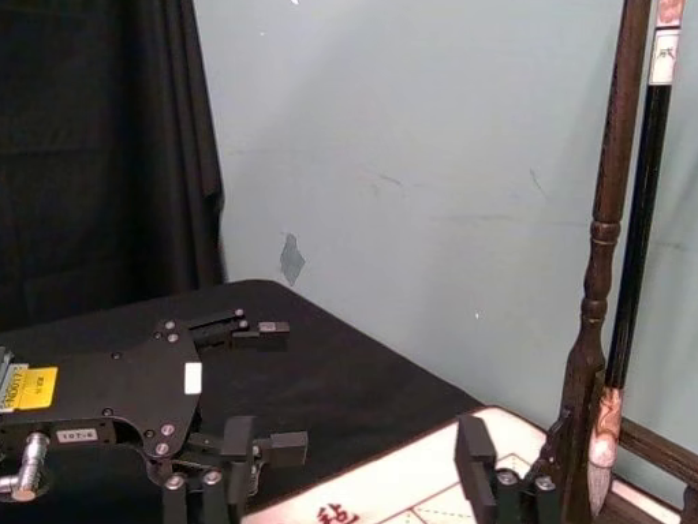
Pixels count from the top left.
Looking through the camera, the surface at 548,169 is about 39.8 centimetres away.
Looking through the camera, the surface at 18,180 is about 76.2 centimetres away.
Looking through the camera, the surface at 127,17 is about 80.8 centimetres away.
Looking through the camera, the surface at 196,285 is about 91.7 centimetres away.
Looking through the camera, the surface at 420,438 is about 43.5 centimetres away.
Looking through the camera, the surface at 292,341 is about 60.9 centimetres away.
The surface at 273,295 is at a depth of 74.4 centimetres.
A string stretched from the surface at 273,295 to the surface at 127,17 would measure 48.7 centimetres.
